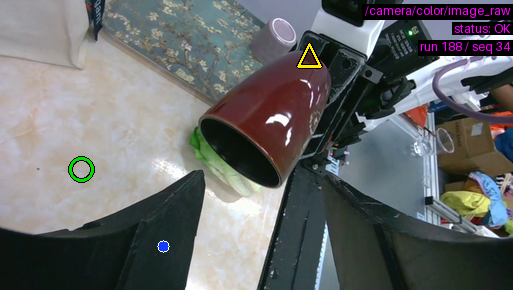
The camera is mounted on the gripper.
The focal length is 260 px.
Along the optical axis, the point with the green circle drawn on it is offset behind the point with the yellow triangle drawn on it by 21.9 centimeters.
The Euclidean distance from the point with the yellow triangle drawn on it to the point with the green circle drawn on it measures 39.8 centimeters.
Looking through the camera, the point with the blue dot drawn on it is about 8.9 centimeters away.
